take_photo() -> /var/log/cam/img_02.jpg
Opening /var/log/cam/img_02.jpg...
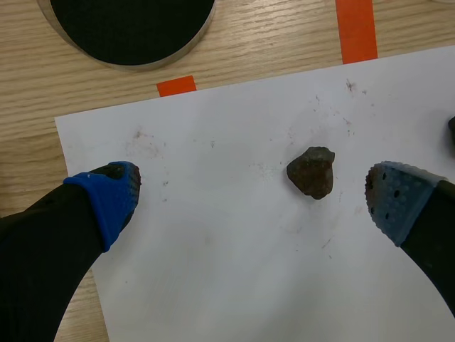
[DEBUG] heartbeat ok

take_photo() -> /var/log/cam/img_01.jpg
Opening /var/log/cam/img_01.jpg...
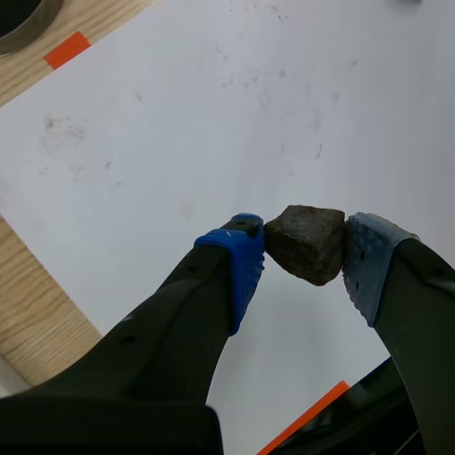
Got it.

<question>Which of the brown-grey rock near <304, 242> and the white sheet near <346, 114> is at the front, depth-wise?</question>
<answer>The brown-grey rock</answer>
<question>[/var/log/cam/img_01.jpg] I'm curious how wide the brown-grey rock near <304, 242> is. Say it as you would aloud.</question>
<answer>Three centimetres</answer>
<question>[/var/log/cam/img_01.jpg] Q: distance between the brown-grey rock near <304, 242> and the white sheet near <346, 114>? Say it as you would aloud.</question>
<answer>Ten centimetres</answer>
